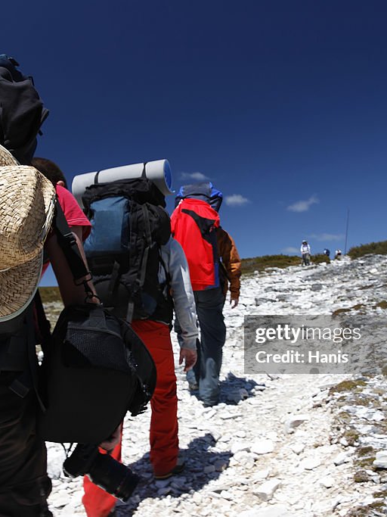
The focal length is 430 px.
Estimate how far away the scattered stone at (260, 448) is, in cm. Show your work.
Edge pixels: (249, 449), (274, 445)
True span ≈ 27.9 cm
Span in the image = √((274 - 249)² + (449 - 445)²) = 25 px
Distance = focal length × true span / span in the image = 430 × 27.9 / 25 = 479.9 cm
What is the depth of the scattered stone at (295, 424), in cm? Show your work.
Edge pixels: (286, 430), (306, 415)
True span ≈ 28.2 cm
Span in the image = √((306 - 286)² + (430 - 415)²) = 25 px
Distance = focal length × true span / span in the image = 430 × 28.2 / 25 = 485.0 cm
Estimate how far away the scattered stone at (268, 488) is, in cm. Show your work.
Edge pixels: (275, 479), (260, 499)
True span ≈ 21.8 cm
Span in the image = √((275 - 260)² + (499 - 479)²) = 25 px
Distance = focal length × true span / span in the image = 430 × 21.8 / 25 = 375.0 cm
